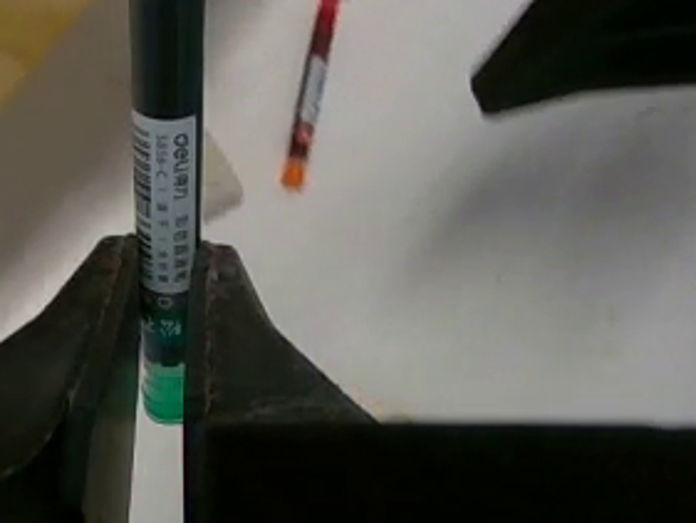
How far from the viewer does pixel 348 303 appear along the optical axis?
1.337ft

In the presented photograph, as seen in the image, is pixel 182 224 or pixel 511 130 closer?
pixel 182 224

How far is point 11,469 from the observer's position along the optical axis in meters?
0.062

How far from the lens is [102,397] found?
0.314 feet

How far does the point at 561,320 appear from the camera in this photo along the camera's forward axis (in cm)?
43.7

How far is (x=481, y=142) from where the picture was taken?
0.446 meters

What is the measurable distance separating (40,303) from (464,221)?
18.3 cm

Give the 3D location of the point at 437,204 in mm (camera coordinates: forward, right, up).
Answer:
(432, 38, 25)

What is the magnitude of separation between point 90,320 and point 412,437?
77 mm

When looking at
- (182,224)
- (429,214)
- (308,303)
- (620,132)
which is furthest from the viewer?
(620,132)

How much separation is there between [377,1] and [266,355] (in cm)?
37.3

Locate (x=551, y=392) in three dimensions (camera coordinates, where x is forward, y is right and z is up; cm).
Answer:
(42.7, 8.2, -5.3)

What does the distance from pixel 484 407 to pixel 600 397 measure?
53mm

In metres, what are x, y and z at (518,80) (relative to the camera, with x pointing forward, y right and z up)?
(0.281, 0.048, 0.051)

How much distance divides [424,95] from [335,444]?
1.368 feet

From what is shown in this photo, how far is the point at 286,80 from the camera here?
0.423 metres

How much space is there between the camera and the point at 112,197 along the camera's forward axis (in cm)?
38.5

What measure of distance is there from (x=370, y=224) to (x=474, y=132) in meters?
0.069

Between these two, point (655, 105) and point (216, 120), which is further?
point (655, 105)

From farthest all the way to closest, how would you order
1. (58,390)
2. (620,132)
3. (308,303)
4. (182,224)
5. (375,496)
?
(620,132)
(308,303)
(182,224)
(58,390)
(375,496)

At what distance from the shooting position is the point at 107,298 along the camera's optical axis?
0.115 m

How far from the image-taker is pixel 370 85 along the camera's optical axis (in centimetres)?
43.5

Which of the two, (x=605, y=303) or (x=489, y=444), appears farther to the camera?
(x=605, y=303)
